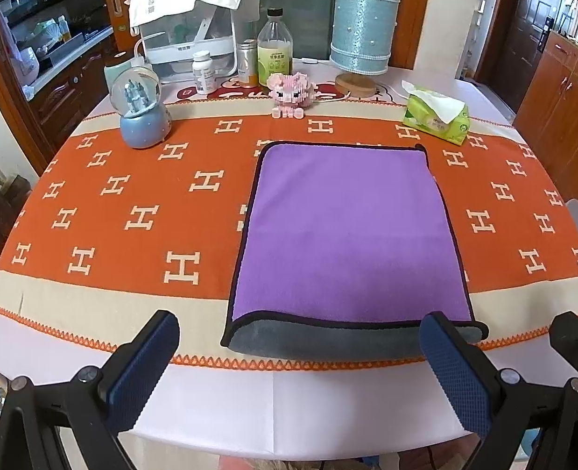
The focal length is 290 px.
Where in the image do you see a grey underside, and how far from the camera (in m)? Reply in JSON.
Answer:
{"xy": [313, 340], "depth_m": 0.272}

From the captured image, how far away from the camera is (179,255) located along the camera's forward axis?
34.9 cm

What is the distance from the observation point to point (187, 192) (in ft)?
1.350

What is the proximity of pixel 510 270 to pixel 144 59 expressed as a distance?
89.8cm

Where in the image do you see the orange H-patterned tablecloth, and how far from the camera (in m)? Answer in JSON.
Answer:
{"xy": [120, 215], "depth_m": 0.388}

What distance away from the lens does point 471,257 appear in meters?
0.343

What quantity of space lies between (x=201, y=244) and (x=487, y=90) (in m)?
3.449

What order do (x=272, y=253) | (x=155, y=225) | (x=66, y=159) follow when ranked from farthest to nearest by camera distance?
(x=66, y=159), (x=155, y=225), (x=272, y=253)

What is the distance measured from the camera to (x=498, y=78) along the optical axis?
2190 millimetres

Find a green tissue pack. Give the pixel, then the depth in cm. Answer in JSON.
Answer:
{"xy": [435, 117], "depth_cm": 45.9}

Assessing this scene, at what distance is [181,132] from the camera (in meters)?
0.503

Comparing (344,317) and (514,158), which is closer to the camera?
(344,317)

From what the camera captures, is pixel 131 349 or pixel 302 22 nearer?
pixel 131 349

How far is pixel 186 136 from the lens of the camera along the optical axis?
0.493 meters

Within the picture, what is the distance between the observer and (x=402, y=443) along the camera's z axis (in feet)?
0.729

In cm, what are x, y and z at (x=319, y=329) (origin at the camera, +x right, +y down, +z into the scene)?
(3.0, 9.6, 27.9)

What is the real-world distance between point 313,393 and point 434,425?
0.464 feet

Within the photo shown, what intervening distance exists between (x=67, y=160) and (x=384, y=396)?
709 mm

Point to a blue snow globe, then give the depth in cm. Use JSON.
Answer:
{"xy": [141, 112], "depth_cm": 42.4}

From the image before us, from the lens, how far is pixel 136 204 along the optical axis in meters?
0.399

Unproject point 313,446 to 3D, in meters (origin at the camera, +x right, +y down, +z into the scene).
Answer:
(0.023, 0.208, 0.227)
